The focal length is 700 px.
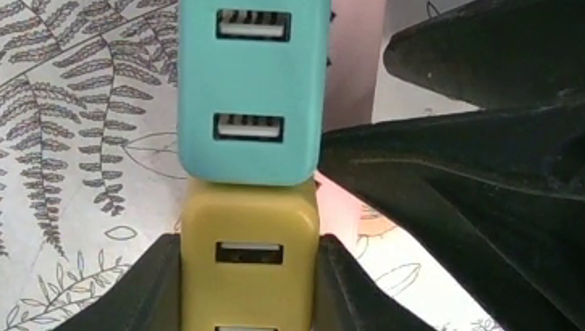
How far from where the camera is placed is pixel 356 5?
160mm

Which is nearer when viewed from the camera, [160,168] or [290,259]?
[290,259]

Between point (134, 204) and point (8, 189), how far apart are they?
3.8 cm

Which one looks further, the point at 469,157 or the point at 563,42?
the point at 563,42

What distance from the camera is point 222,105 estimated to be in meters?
0.12

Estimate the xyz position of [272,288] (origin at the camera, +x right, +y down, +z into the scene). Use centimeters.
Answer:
(-0.4, 2.3, 13.1)

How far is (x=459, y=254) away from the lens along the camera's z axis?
15.2cm

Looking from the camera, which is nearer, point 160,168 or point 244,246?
point 244,246

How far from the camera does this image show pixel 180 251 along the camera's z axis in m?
0.13

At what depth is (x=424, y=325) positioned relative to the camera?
3.78 inches

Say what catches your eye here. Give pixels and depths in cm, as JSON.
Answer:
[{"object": "yellow plug", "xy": [249, 307], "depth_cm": 13.2}]

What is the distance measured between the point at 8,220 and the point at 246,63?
0.12 m

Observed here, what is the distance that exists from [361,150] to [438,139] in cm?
2.2

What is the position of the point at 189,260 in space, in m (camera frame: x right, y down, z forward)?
(-0.019, 0.018, 0.129)

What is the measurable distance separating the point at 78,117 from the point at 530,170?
13.4cm

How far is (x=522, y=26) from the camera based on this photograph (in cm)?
14.9

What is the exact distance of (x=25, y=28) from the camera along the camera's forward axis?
0.19 metres

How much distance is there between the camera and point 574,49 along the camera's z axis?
146mm
